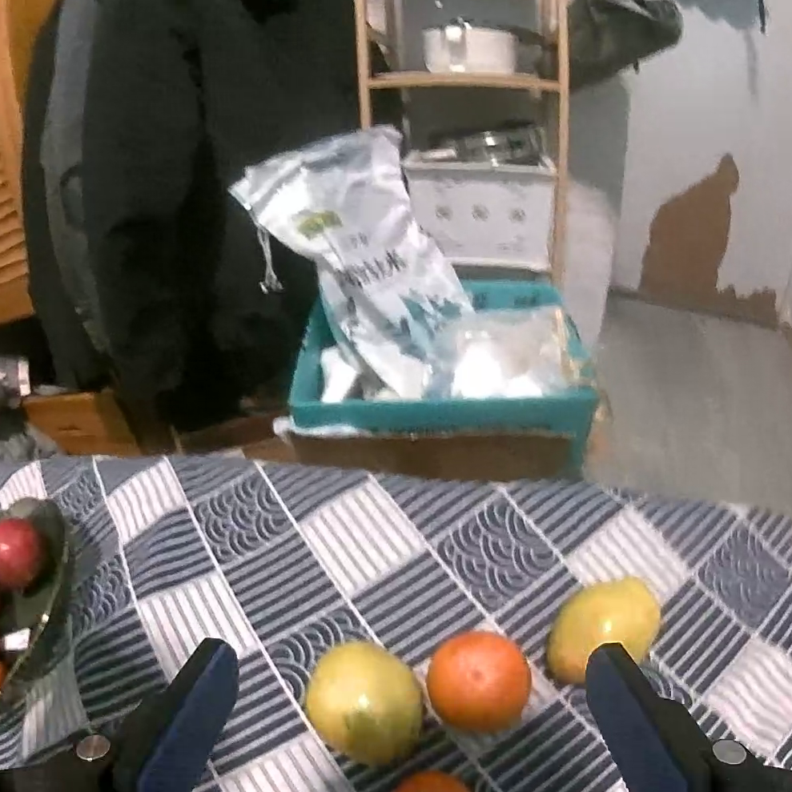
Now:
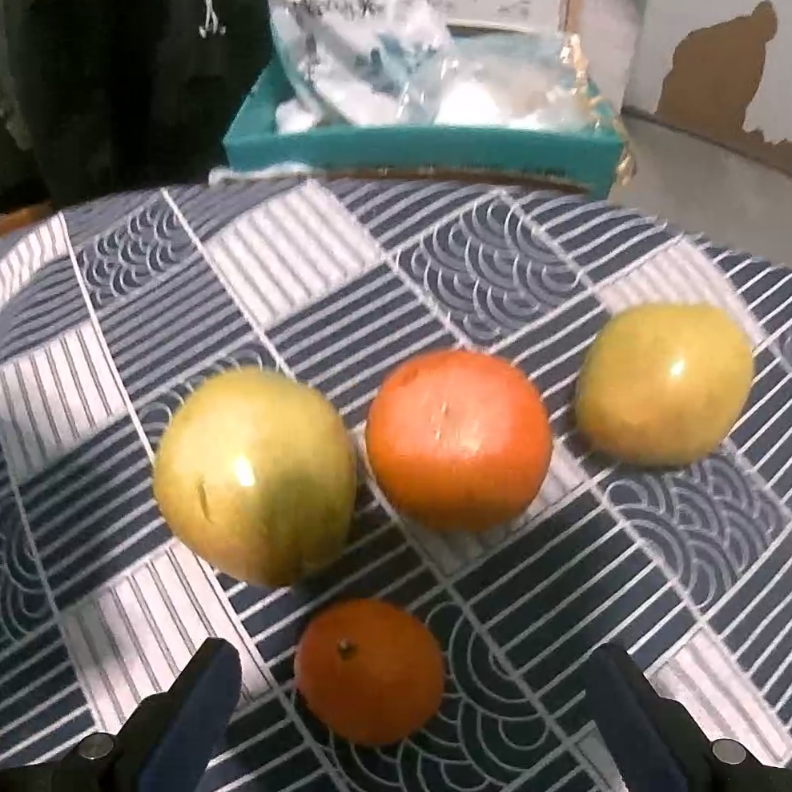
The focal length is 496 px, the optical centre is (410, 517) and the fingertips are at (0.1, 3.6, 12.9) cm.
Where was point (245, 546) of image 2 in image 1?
[366, 743]
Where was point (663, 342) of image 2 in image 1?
[597, 616]
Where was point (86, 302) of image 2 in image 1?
[210, 555]
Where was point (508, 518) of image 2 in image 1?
[508, 724]
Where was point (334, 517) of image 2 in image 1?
[412, 727]
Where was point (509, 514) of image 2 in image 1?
[508, 722]
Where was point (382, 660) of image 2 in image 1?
out of view
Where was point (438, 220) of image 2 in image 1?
[461, 517]
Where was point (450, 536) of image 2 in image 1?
[475, 734]
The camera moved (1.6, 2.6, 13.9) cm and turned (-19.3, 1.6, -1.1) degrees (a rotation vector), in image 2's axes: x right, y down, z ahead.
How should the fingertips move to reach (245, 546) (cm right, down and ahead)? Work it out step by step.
Match in image 1: (366, 743)
Lens distortion: large, but it has little effect on this depth
With the camera's turn undone = (366, 743) rotated by (19.3, -1.6, 1.1) degrees = (354, 562)
Disparity in x = 354 - 245 = 109 px
Pixels from centre = 354 - 410 = -56 px
Depth = (focal length * move right - pixels from centre * move ahead) / disparity = (496 * 1.6 - (-56) * 13.9) / 109 = (793.6 - (-778.4)) / 109 = 1572 / 109 = 14.4 cm
Right of the camera: about -5.0 cm
Down from the camera: about 0.9 cm
Offset = (right, down, depth) - fingertips = (-5.0, 0.9, 14.4) - (0.1, 3.6, 12.9) = (-5.1, -2.7, 1.5) cm
If I closed now, would that point be between the fingertips? no
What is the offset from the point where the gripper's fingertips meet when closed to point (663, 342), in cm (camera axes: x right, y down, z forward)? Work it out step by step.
Match in image 1: (597, 616)
Lens distortion: too large to triangulate
Depth: about 15.1 cm
Right of the camera: about 9.0 cm
Down from the camera: about -6.2 cm
Offset = (right, down, depth) - fingertips = (9.0, -6.2, 15.1) - (0.1, 3.6, 12.9) = (8.9, -9.8, 2.2) cm
If I closed now, would that point be between the fingertips? no
